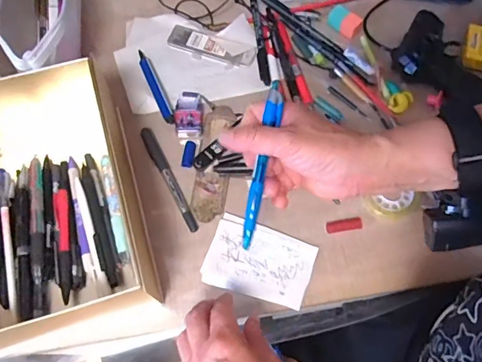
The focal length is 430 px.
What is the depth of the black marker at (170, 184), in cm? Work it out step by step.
Edges: (143, 128), (195, 232)
Real size across the view ≈ 13.1 cm
Size in the image = √((195 − 143)² + (232 − 128)²) = 116 px
Distance from the camera = focal length × real size / size in the image = 430 × 13.1 / 116 = 48.6 cm
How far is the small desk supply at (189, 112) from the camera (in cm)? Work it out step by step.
Edges: (185, 91), (185, 138)
Real size across the view ≈ 5.6 cm
Size in the image = 138 − 91 = 47 px
Distance from the camera = focal length × real size / size in the image = 430 × 5.6 / 47 = 51.2 cm
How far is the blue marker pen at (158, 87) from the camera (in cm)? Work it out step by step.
Edges: (139, 50), (172, 123)
Real size across the view ≈ 9.8 cm
Size in the image = √((172 − 139)² + (123 − 50)²) = 80 px
Distance from the camera = focal length × real size / size in the image = 430 × 9.8 / 80 = 52.7 cm
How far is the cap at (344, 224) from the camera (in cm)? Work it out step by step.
Edges: (325, 228), (362, 222)
Real size across the view ≈ 4.1 cm
Size in the image = √((362 − 325)² + (228 − 222)²) = 37 px
Distance from the camera = focal length × real size / size in the image = 430 × 4.1 / 37 = 47.6 cm
